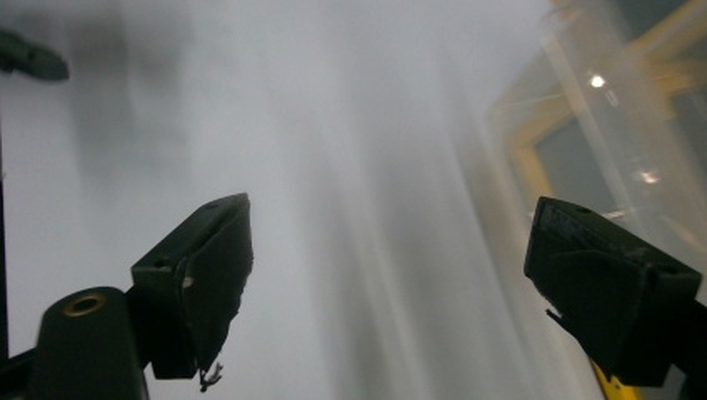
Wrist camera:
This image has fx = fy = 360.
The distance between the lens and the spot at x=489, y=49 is 0.348 meters.
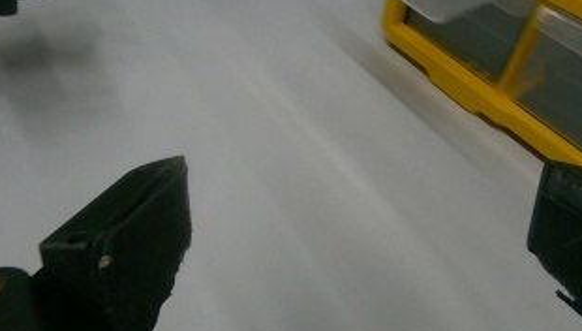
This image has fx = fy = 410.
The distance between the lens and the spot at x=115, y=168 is 0.306 meters.
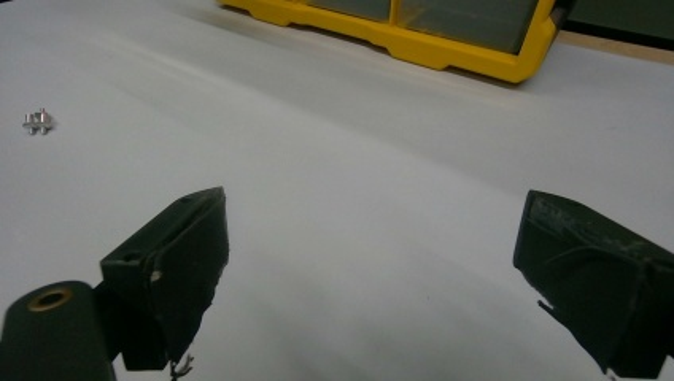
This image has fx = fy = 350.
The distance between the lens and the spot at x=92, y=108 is 0.284 meters.
